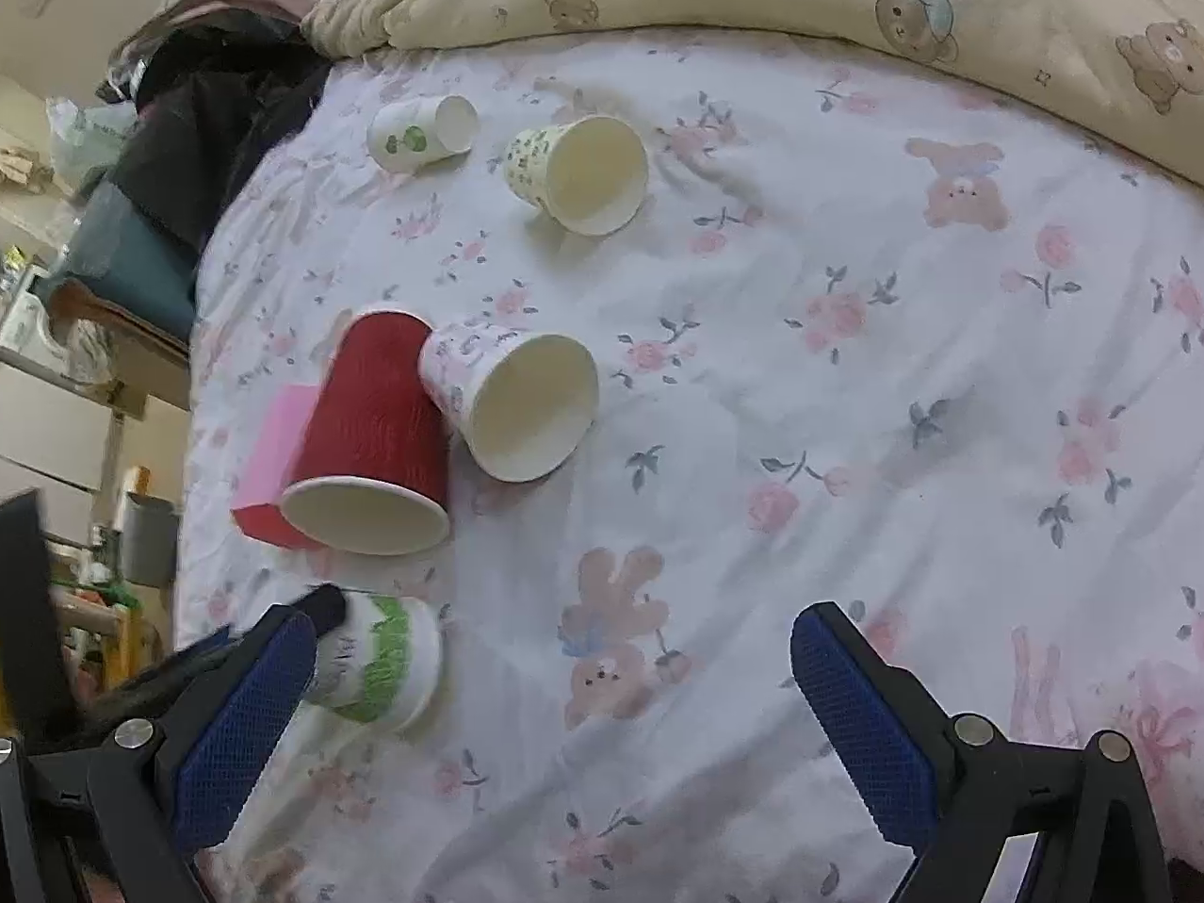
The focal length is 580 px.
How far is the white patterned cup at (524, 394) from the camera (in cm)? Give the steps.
Physical size ≈ 7.9 cm
Endpoints: (471, 319), (567, 456)
Size in the image = √((567 - 471)² + (456 - 319)²) = 167 px
Depth = focal length · physical size / size in the image = 580 · 7.9 / 167 = 27.4 cm
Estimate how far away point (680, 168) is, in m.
0.31
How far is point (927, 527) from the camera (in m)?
0.18
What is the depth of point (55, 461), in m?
1.86
